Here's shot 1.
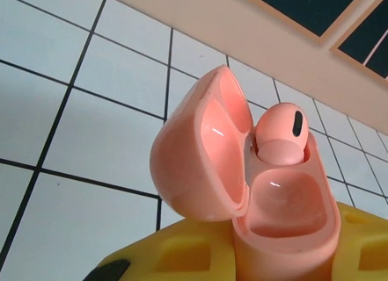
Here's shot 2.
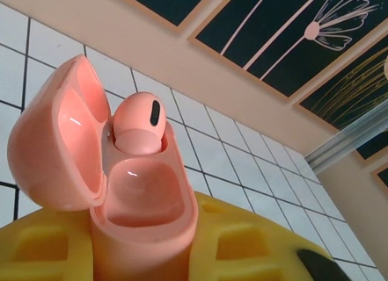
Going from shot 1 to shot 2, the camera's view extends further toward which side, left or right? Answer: right
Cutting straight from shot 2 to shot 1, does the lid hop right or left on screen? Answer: right
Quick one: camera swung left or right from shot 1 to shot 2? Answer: right
